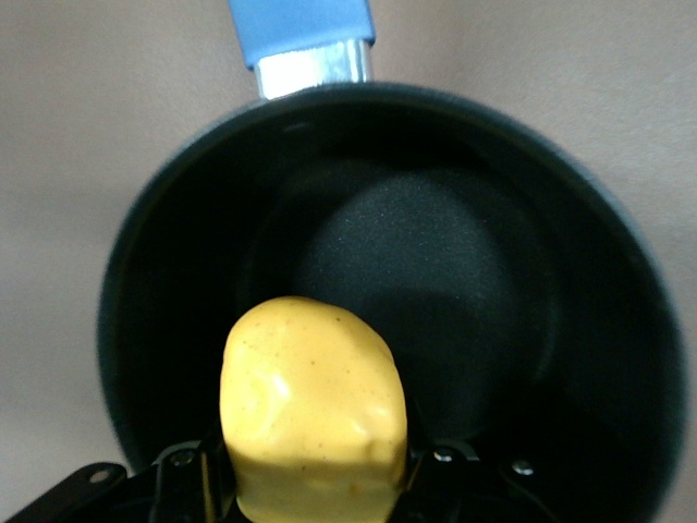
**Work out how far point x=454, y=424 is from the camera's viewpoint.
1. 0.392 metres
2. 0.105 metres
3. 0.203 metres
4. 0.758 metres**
3. 0.203 metres

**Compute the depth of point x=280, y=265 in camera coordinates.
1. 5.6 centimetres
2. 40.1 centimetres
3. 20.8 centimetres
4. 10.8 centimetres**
3. 20.8 centimetres

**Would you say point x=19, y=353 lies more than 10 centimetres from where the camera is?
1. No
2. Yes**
2. Yes

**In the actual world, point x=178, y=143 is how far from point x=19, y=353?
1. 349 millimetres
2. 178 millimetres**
2. 178 millimetres

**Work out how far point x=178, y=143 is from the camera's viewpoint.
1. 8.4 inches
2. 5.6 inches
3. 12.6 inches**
1. 8.4 inches

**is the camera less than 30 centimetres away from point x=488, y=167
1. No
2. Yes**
2. Yes

